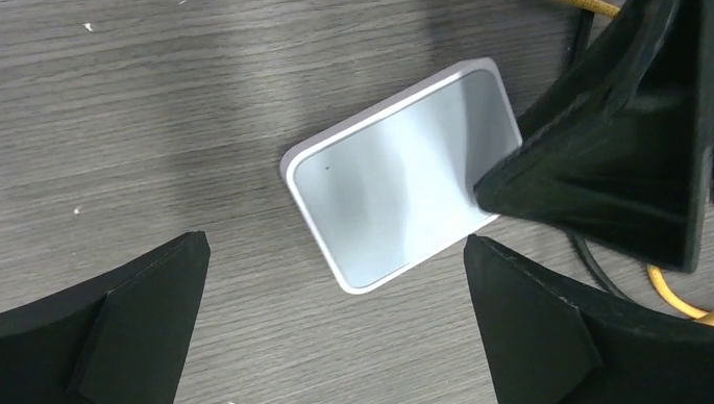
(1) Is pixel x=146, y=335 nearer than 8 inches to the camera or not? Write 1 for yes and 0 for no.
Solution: 1
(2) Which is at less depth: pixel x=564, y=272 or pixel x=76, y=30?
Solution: Pixel x=76, y=30.
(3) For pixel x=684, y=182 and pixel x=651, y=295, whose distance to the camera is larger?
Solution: Pixel x=651, y=295.
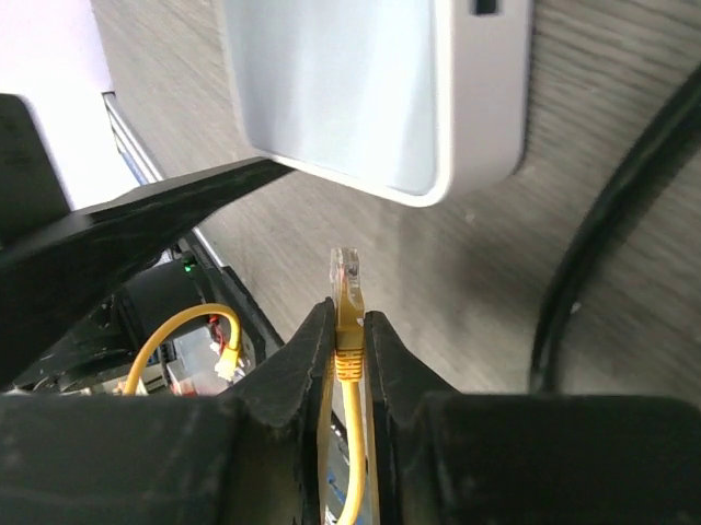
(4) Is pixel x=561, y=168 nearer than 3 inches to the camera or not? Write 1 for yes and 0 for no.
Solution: 0
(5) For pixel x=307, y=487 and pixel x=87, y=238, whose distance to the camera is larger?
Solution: Pixel x=87, y=238.
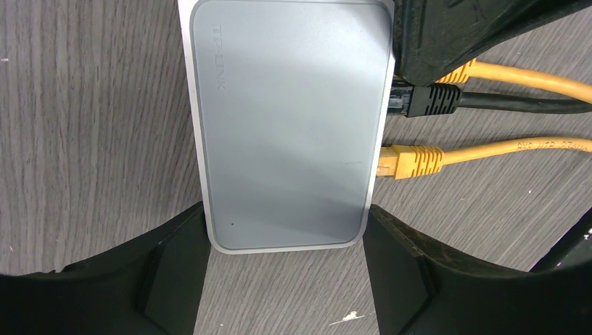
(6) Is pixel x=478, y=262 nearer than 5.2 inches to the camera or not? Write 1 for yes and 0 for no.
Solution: 1
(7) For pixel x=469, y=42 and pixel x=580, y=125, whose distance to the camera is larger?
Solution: Pixel x=580, y=125.
